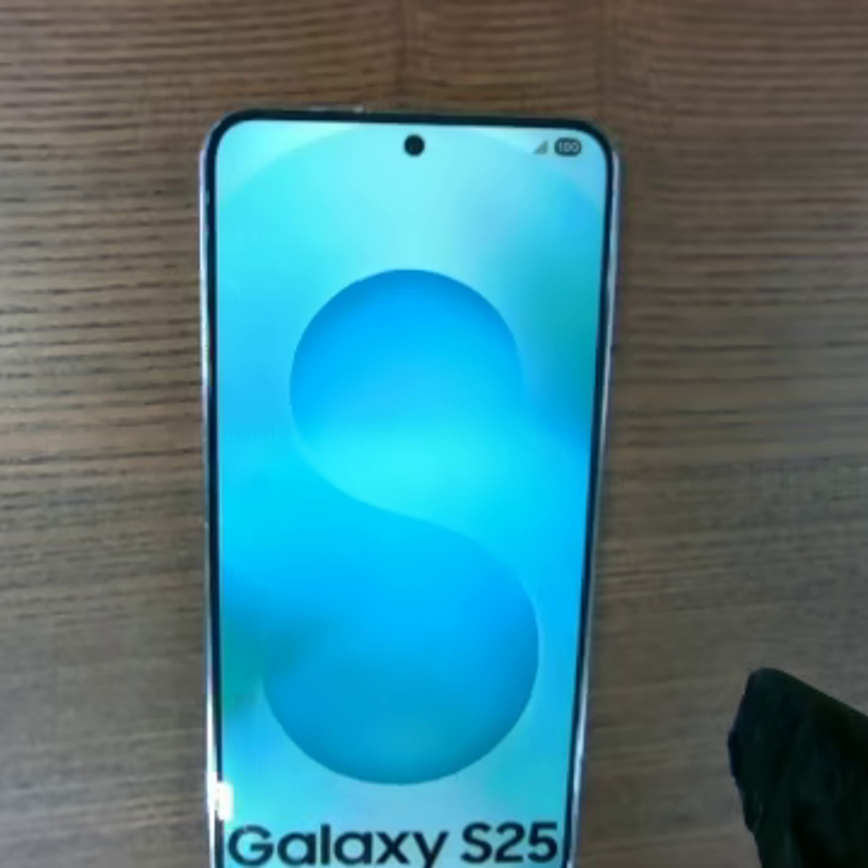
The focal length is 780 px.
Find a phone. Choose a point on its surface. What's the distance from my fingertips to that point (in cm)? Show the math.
Where the fingertips would meet: pixel (353, 712), depth ≈ 9.5 cm
Phone: pixel (411, 230), depth ≈ 13.2 cm
Ahead = object depth − fingertip depth = 13.2 − 9.5 = 3.7 cm
Right of the fingertips ≈ 0.9 cm
Down from the fingertips ≈ -6.8 cm
Distance = √(ahead² + right² + down²) = √(3.7² + 0.9² + (-6.8)²) = 7.8 cm
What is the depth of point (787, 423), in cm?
15.1
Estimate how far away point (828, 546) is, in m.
0.155
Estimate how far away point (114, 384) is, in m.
0.140
